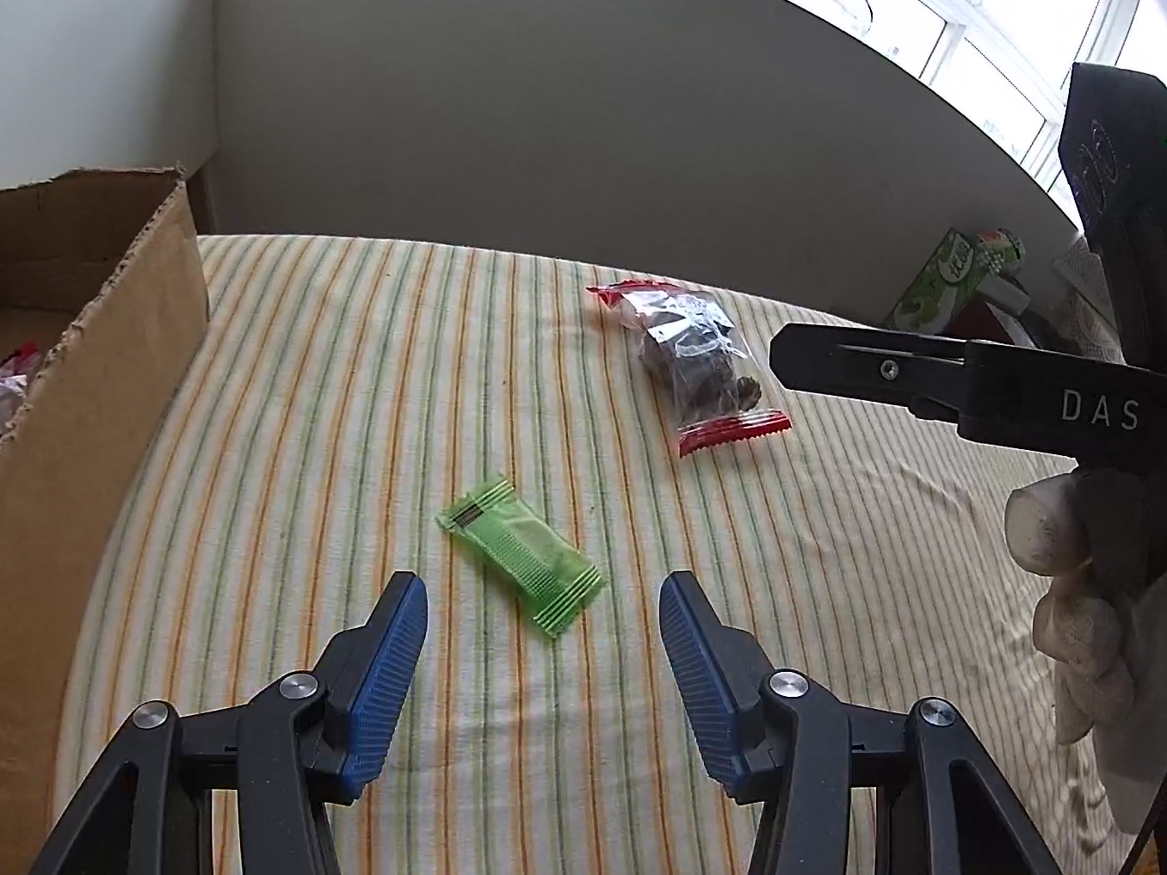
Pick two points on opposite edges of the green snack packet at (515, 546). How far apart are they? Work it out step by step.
Actual span ≈ 4.8 cm
Edge pixels: (464, 495), (580, 610)
Apparent span = sqrt((580 - 464)^2 + (610 - 495)^2) = 163 px
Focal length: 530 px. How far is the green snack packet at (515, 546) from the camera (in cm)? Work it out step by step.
Depth = focal length * actual span / apparent span = 530 * 4.8 / 163 = 15.6 cm
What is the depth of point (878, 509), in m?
0.20
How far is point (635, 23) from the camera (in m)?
0.44
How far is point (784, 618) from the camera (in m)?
0.16
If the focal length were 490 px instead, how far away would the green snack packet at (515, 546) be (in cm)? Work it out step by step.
Depth = focal length * actual span / apparent span = 490 * 4.8 / 163 = 14.4 cm
